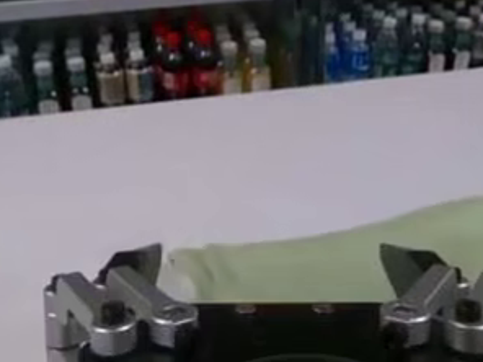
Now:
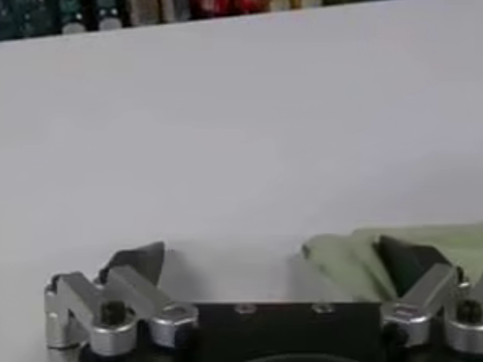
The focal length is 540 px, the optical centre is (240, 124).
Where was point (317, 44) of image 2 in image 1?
[217, 120]
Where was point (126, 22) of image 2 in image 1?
[95, 98]
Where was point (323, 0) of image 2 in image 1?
[272, 80]
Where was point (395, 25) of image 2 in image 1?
[278, 105]
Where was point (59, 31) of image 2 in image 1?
[36, 107]
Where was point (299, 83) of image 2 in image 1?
[197, 147]
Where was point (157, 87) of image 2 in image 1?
[96, 150]
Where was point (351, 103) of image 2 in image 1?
[231, 161]
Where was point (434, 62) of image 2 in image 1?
[298, 132]
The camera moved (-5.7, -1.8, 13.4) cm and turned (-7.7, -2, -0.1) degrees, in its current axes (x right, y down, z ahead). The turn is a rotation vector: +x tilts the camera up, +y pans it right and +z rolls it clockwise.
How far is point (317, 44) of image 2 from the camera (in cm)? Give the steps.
Same point in image 1: (217, 120)
Lens distortion: small
Corrected for the turn = (217, 120) rotated by (7.7, 2, 0.1) degrees = (236, 47)
Parallax in x = 236 - 317 = -81 px
Pixels from centre = 236 - 240 = -4 px
Depth = (focal length · move right - pixels from centre · move ahead) / parallax = (540 · (-5.7) - (-4) · 13.4) / (-81) = (-3078 - (-53.6)) / (-81) = -3024.4 / (-81) = 37.3 cm
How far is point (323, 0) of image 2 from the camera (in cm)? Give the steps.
Same point in image 1: (272, 80)
Lens distortion: small
Corrected for the turn = (272, 80) rotated by (7.7, 2, 0.1) degrees = (292, 6)
Parallax in x = 292 - 323 = -31 px
Pixels from centre = 292 - 240 = 52 px
Depth = (focal length · move right - pixels from centre · move ahead) / parallax = (540 · (-5.7) - 52 · 13.4) / (-31) = (-3078 - 696.8) / (-31) = -3774.8 / (-31) = 121.8 cm
